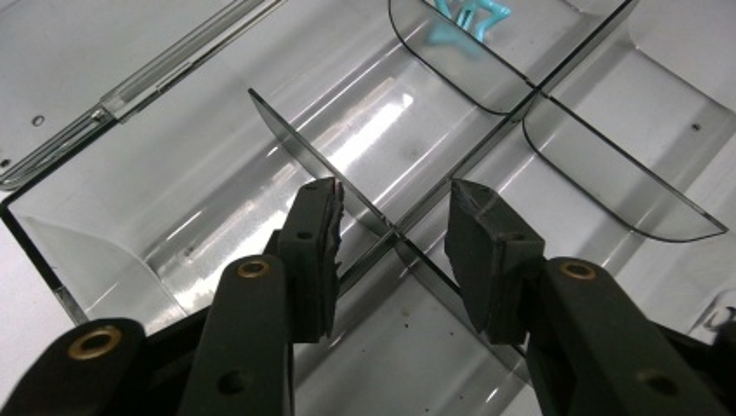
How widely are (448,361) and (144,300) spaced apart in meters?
0.090

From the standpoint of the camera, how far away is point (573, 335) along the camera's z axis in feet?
0.156

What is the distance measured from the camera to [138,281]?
11.3 centimetres

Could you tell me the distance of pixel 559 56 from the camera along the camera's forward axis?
14.0cm

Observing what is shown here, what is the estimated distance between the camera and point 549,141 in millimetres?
124

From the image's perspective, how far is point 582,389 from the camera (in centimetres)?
4.5

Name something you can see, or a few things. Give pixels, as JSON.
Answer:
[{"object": "thin smoky divider", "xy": [348, 186]}]

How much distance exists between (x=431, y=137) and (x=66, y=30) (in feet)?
0.498

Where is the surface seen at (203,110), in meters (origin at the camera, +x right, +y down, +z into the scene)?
(-0.060, -0.036, 0.137)

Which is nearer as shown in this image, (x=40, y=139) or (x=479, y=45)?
(x=479, y=45)

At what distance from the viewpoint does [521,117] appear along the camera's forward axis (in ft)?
0.394

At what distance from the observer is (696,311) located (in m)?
0.114

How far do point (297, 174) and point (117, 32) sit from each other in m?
0.099

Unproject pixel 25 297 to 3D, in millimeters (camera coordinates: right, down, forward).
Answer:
(-109, 28, 119)

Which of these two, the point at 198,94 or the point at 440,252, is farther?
the point at 198,94

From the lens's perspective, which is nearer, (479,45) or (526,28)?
(479,45)

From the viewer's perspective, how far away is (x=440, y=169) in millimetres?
127
